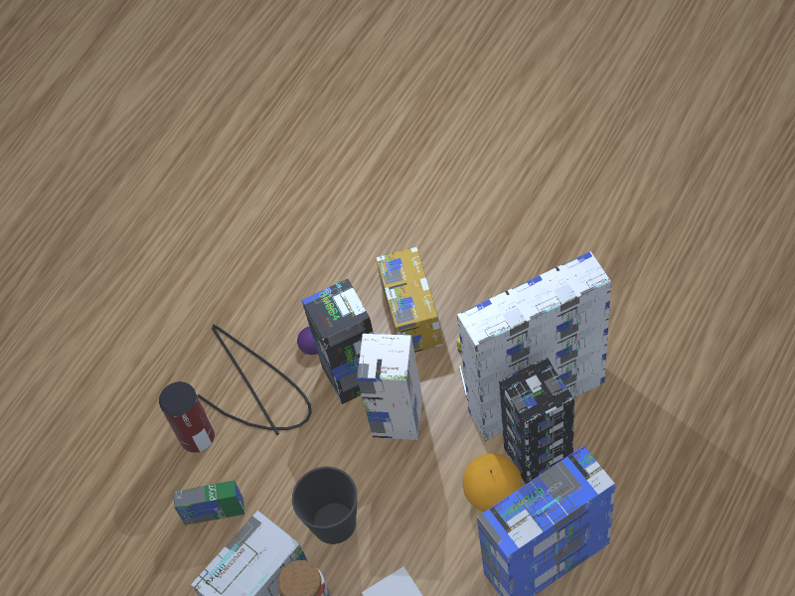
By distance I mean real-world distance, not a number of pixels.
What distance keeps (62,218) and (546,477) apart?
3.197ft

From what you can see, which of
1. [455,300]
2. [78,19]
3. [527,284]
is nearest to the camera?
[527,284]

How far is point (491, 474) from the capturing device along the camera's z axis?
1.949 meters

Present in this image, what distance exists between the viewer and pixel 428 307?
207.4 centimetres

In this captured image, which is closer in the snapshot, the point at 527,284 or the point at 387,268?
the point at 527,284

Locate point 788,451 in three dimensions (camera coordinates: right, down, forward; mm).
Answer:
(549, 216, 2006)

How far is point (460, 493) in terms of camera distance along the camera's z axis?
2021mm

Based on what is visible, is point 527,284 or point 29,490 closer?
point 527,284

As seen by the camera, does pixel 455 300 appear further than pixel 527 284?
Yes

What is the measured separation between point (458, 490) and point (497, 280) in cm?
34.9

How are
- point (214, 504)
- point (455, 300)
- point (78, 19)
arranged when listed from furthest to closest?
point (78, 19)
point (455, 300)
point (214, 504)

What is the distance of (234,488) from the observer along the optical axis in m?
1.984

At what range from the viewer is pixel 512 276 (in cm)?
219.1

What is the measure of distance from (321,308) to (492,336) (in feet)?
0.891

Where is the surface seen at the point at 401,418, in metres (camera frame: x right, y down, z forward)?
(0.006, 0.170, 2.009)

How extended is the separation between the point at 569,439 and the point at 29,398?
0.824 m

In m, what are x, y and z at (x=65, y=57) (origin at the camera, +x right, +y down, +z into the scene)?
(-0.582, -0.422, 2.500)

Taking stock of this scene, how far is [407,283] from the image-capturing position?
209.8 centimetres

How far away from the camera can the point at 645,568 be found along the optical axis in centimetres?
194.1

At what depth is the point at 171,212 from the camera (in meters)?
2.312

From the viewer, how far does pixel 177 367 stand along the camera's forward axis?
2167mm

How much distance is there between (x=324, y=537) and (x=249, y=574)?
11.7cm

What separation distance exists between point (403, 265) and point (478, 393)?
269 millimetres
